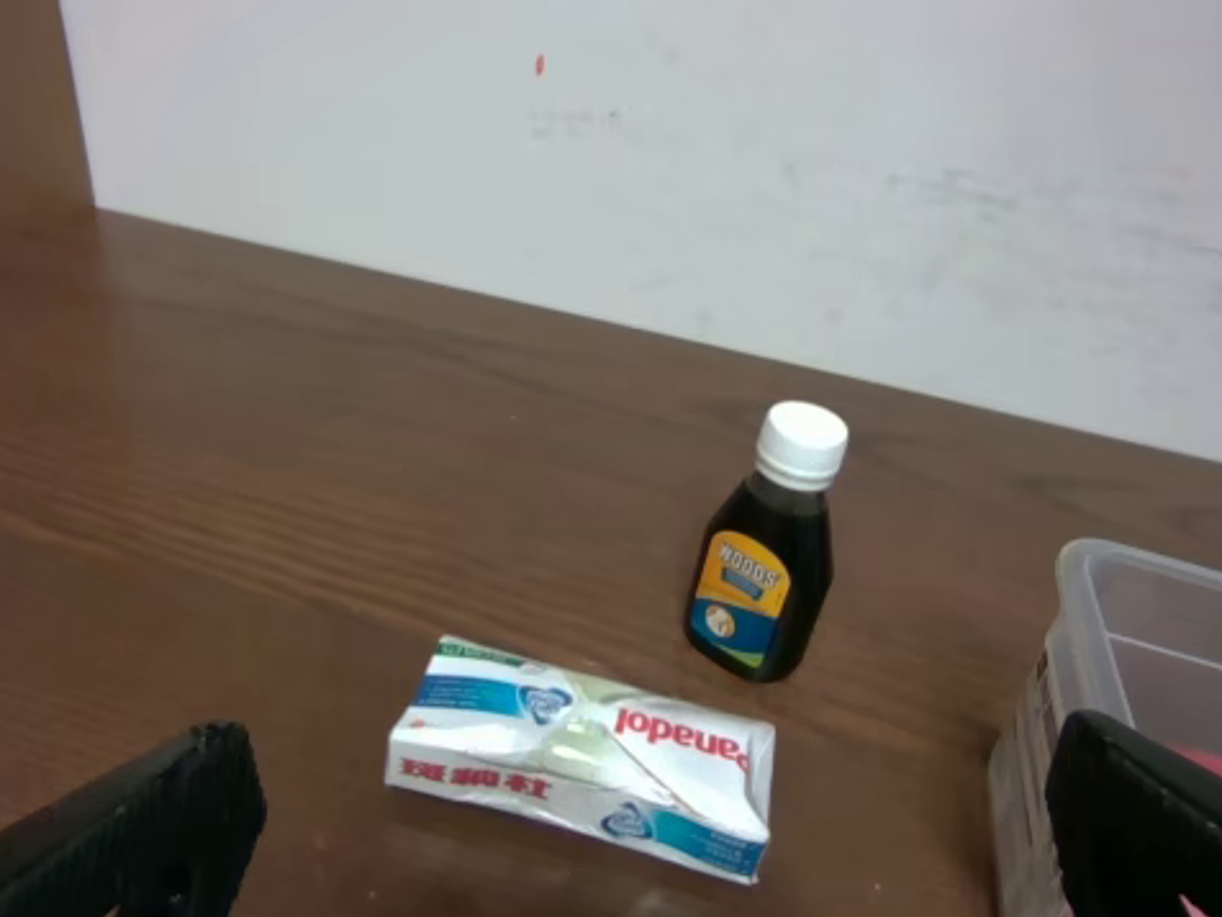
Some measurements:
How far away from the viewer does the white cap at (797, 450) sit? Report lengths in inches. 11.4 in
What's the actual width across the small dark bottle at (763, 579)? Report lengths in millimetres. 45 mm
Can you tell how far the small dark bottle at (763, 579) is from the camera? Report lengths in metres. 0.315 m
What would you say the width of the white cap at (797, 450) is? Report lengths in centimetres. 3.0 cm
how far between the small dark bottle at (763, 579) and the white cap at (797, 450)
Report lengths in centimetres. 5.5 cm
